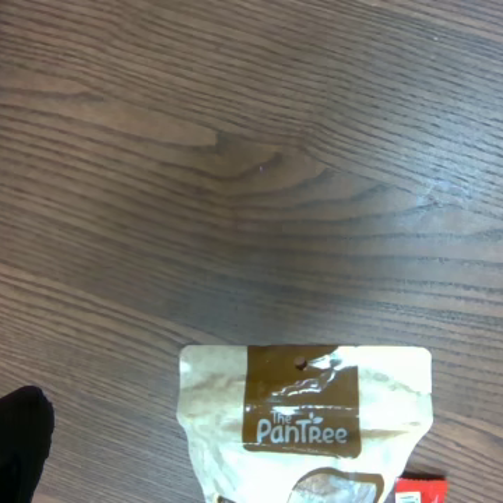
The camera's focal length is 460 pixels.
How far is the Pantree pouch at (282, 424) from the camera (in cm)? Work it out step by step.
Actual size ≈ 15.9 cm
Opposite edges: (182, 424), (431, 424)
Size in the image = 431 - 182 = 249 px
Depth = focal length * actual size / size in the image = 460 * 15.9 / 249 = 29.4 cm
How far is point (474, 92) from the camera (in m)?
0.25
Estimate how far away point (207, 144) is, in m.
0.27
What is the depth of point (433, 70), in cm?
25.0
